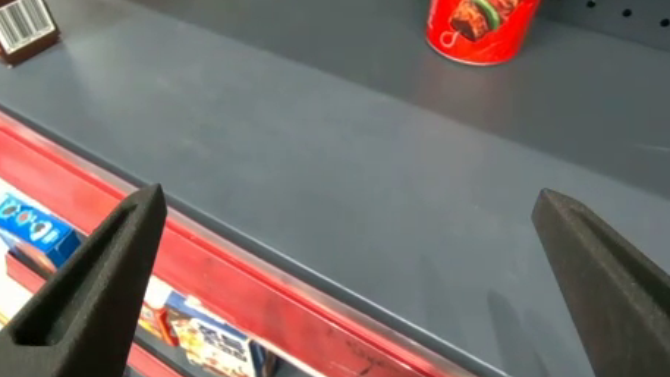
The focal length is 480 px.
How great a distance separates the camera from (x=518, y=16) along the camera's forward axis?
11.47 inches

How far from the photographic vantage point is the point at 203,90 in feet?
0.905

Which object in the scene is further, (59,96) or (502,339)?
(59,96)

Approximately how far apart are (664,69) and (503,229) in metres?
0.188

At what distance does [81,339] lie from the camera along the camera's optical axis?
7.4 cm

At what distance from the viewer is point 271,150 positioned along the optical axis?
0.248 meters

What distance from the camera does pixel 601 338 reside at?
93 mm

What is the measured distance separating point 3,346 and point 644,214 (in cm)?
26.3

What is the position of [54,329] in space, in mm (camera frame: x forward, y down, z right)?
(78, 24, -48)

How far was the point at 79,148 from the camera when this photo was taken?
0.788ft

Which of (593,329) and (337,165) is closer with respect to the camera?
(593,329)

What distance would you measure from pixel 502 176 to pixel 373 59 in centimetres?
11.5

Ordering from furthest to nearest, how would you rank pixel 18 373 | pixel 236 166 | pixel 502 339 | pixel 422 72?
pixel 422 72 → pixel 236 166 → pixel 502 339 → pixel 18 373

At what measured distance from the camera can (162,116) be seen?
259mm

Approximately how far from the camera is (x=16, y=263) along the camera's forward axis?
64.8cm

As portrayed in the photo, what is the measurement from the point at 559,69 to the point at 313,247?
0.689ft

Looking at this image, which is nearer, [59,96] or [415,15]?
[59,96]

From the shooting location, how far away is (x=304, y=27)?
0.328 meters

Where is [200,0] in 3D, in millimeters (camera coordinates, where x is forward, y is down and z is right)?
(348, -135, -98)

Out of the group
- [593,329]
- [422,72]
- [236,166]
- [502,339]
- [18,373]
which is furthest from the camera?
[422,72]

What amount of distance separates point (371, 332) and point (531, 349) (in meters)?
0.063

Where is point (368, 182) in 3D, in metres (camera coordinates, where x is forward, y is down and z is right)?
(0.237, -0.003, 0.016)

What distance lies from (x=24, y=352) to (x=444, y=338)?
15.0cm
